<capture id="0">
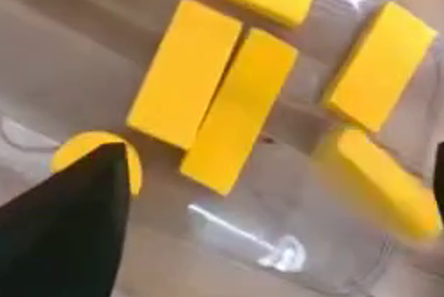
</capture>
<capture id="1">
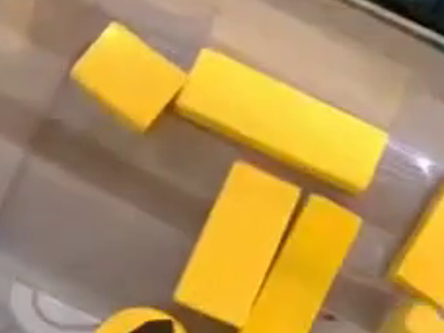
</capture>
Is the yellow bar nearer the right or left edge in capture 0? Right
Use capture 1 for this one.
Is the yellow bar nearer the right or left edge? Right
